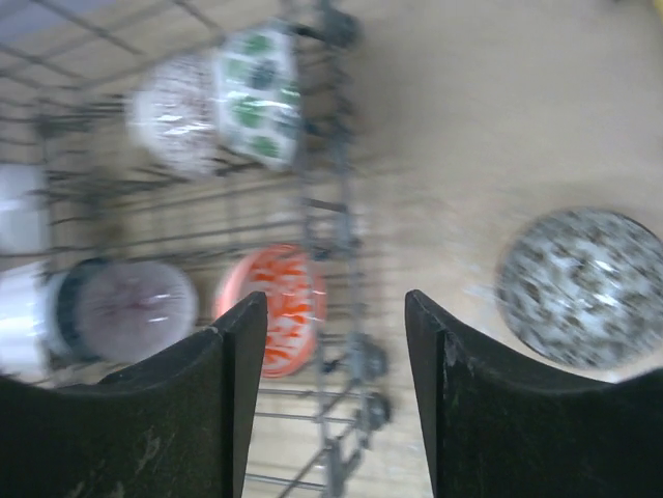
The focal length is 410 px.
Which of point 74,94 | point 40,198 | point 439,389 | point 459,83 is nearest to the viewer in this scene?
point 439,389

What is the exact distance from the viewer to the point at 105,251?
561 millimetres

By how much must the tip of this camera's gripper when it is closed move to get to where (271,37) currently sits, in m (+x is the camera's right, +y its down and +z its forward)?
(-0.047, -0.172, 0.143)

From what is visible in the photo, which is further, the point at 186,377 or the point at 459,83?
the point at 459,83

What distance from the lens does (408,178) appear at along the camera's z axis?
0.401 meters

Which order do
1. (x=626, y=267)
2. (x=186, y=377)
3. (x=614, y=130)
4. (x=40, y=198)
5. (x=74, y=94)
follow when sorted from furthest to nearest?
(x=74, y=94)
(x=40, y=198)
(x=614, y=130)
(x=626, y=267)
(x=186, y=377)

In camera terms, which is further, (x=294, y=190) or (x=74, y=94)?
(x=74, y=94)

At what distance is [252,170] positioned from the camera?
0.469 metres

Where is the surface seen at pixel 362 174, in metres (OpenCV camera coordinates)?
(0.024, -0.082, 0.419)

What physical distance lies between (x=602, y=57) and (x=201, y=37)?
433 mm

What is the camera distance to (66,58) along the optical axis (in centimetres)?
58.7

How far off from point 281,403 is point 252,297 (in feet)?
1.182

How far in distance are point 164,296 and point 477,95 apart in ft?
1.279

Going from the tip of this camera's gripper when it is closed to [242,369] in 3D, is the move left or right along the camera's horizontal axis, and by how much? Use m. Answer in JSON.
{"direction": "left", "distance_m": 0.025}

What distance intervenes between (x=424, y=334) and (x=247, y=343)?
50mm

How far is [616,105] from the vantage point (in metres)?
0.333

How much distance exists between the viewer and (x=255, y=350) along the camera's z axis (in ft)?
0.420

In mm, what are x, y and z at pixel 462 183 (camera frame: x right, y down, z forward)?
(117, -67, 382)

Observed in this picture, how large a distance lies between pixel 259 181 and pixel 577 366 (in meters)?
0.356

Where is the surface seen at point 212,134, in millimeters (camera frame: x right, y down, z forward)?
(-102, -98, 330)

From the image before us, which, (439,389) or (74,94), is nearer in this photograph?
(439,389)

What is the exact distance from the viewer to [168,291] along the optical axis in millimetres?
458

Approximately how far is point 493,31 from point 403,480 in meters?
0.440

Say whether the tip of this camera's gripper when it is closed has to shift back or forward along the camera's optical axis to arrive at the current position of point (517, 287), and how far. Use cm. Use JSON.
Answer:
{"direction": "forward", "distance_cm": 16.5}

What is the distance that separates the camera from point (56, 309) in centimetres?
40.8

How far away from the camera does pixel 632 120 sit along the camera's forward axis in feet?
1.080

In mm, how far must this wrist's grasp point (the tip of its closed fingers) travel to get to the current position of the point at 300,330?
227
